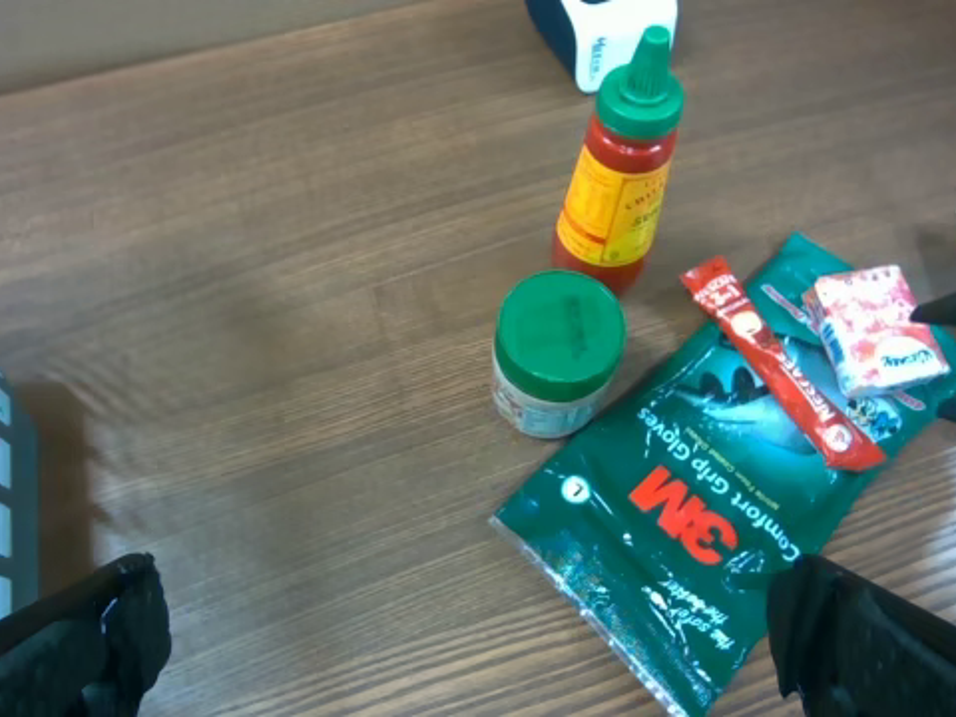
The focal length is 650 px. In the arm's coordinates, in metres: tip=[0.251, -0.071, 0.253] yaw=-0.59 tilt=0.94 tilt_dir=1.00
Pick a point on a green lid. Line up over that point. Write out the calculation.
Green lid: pixel (562, 325)
Where the gripper would land: (481, 665)
Offset right in the image ≈ 0.040 m
Offset up in the image ≈ 0.153 m
Image right, in the arm's axes = (cos(yaw), sin(yaw)) = (cos(-0.59), sin(-0.59)) = (0.831, -0.556)
Image up, in the arm's axes = (-sin(yaw), cos(yaw)) = (0.556, 0.831)
Move = offset right × image right + offset up × image up = 0.040 × (0.831, -0.556) + 0.153 × (0.556, 0.831) = (0.118, 0.105) m
New position = tip + move = (0.251, -0.071) + (0.118, 0.105) = (0.369, 0.034) m
Length of the move = √(0.118² + 0.105²) = 0.158 m
Lined up to begin with (within 0.02 m)? 0.158 ≥ 0.02, so no
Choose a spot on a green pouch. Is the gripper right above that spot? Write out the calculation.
Green pouch: pixel (686, 496)
Where the gripper would land: (481, 665)
Offset right in the image ≈ 0.112 m
Offset up in the image ≈ 0.085 m
Image right, in the arm's axes = (cos(yaw), sin(yaw)) = (cos(-0.59), sin(-0.59)) = (0.831, -0.556)
Image up, in the arm's axes = (-sin(yaw), cos(yaw)) = (0.556, 0.831)
Move = offset right × image right + offset up × image up = 0.112 × (0.831, -0.556) + 0.085 × (0.556, 0.831) = (0.140, 0.008) m
New position = tip + move = (0.251, -0.071) + (0.140, 0.008) = (0.391, -0.063) m
Length of the move = √(0.140² + 0.008²) = 0.140 m
Lined up (within 0.02 m)? 0.140 ≥ 0.02, so no
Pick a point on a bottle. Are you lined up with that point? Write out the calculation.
Bottle: pixel (606, 222)
Where the gripper would land: (481, 665)
Offset right in the image ≈ 0.067 m
Offset up in the image ≈ 0.220 m
Image right, in the arm's axes = (cos(yaw), sin(yaw)) = (cos(-0.59), sin(-0.59)) = (0.831, -0.556)
Image up, in the arm's axes = (-sin(yaw), cos(yaw)) = (0.556, 0.831)
Move = offset right × image right + offset up × image up = 0.067 × (0.831, -0.556) + 0.220 × (0.556, 0.831) = (0.178, 0.146) m
New position = tip + move = (0.251, -0.071) + (0.178, 0.146) = (0.429, 0.075) m
Length of the move = √(0.178² + 0.146²) = 0.230 m
Lined up (within 0.02 m)? 0.230 ≥ 0.02, so no
